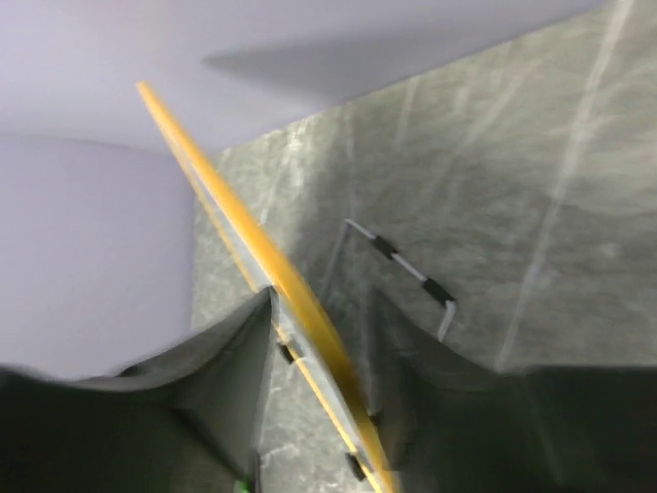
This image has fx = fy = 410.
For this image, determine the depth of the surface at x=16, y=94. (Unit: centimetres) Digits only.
48.0
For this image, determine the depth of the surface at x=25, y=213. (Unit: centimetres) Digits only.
72.9
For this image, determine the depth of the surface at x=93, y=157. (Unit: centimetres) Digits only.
77.9
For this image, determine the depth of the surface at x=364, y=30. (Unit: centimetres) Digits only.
26.6
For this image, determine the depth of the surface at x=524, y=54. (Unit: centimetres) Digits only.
24.8
